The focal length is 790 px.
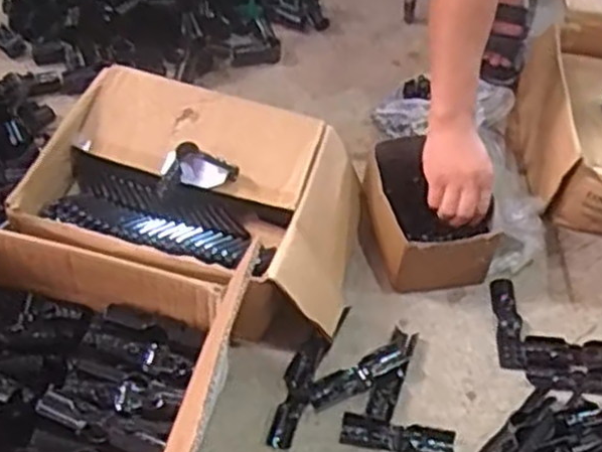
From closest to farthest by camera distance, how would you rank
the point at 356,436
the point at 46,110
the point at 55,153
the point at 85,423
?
the point at 85,423 → the point at 356,436 → the point at 55,153 → the point at 46,110

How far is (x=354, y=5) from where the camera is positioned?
1.51 metres

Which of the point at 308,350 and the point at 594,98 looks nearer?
the point at 308,350

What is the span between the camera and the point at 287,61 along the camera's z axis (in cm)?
132.6

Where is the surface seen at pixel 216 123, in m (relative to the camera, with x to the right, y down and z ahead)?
(-0.112, -0.137, 1.051)

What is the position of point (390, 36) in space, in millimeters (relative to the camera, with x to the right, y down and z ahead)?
(156, -332, 1391)

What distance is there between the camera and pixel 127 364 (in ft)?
2.72

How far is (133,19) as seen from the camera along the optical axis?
124.1 cm

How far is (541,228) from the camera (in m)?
1.07

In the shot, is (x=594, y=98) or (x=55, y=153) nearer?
(x=55, y=153)

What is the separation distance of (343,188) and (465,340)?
0.820 feet

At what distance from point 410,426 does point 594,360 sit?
0.858 ft

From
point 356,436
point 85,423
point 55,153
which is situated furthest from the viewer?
point 55,153

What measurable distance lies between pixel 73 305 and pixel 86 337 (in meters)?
0.06

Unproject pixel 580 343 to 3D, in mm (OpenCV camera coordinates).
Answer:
(356, 150, 1004)

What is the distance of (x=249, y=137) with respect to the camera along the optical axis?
105.2 centimetres

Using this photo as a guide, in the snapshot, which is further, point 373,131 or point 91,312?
point 373,131

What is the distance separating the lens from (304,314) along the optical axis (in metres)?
0.92

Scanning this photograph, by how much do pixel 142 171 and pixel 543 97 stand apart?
0.60m

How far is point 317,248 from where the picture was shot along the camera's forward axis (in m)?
0.96

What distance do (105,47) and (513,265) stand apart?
2.319ft

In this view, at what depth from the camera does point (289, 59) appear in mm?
1328

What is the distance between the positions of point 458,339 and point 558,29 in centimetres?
51.8
